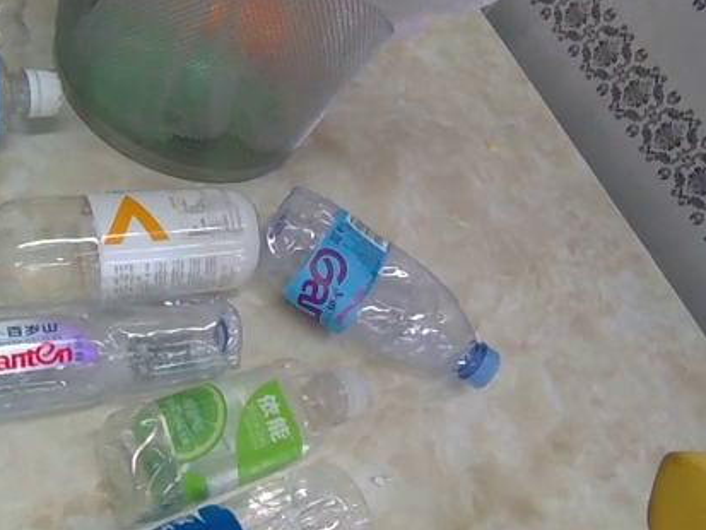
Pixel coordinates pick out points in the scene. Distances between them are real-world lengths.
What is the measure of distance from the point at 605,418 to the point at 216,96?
414 millimetres

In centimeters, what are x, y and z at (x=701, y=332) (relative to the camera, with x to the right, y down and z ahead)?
(35.9, 6.9, 71.5)

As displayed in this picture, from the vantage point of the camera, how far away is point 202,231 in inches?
15.59

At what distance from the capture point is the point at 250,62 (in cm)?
39.2

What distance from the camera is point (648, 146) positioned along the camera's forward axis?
75.9 centimetres

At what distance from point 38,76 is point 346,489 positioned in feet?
1.039

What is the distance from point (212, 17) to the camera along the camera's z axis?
1.191 feet

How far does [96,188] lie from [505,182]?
1.315 ft

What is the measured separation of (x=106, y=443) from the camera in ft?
1.146

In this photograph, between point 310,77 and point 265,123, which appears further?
point 265,123

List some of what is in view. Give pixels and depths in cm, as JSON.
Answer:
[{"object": "plastic bottles", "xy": [67, 356], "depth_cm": 33.6}]

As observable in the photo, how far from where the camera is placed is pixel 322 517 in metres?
0.361

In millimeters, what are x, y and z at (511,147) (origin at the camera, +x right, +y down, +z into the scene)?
(167, -124, 715)

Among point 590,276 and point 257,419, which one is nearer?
point 257,419

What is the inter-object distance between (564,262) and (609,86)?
0.818 ft

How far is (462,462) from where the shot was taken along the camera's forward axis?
490mm

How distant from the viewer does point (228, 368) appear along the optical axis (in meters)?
0.392

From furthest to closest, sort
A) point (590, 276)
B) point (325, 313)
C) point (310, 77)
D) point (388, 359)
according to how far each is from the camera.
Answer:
point (590, 276), point (388, 359), point (325, 313), point (310, 77)
